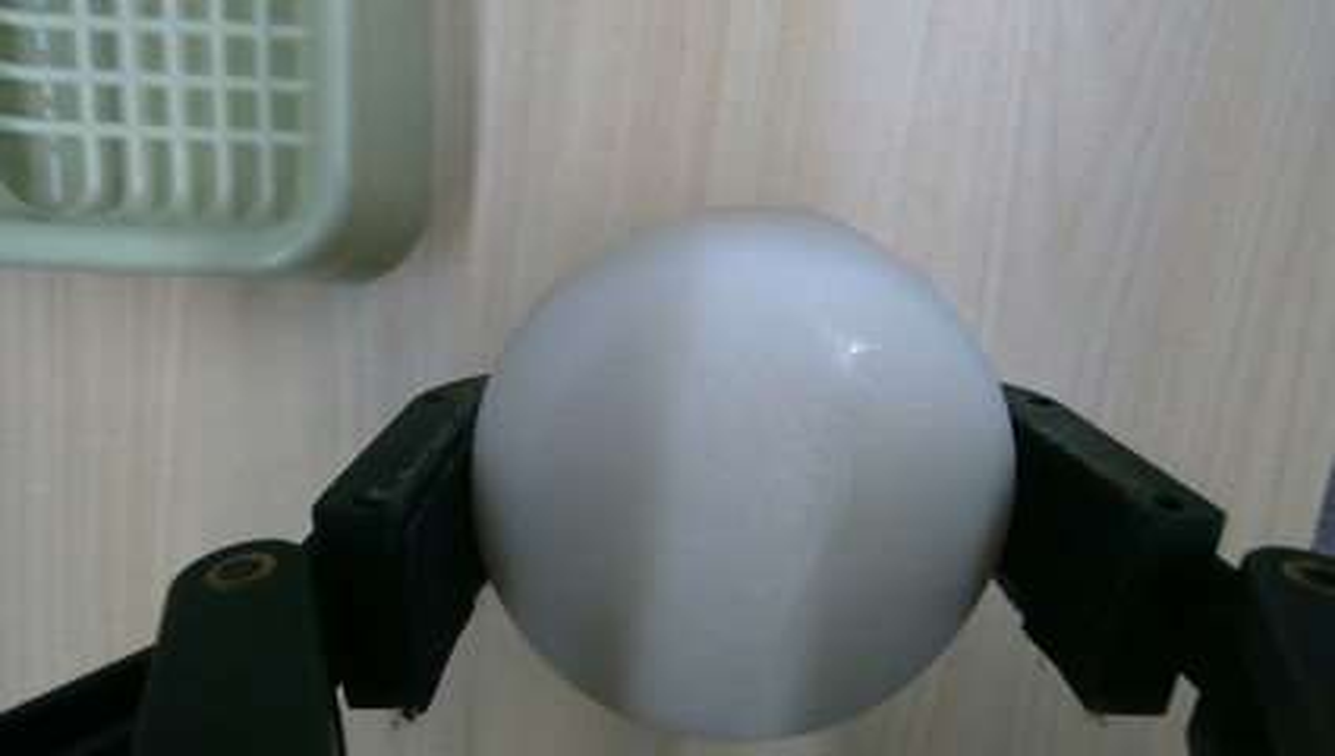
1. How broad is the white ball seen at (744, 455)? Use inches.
2.4 inches
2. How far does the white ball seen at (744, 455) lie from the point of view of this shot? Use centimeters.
7.3 centimeters
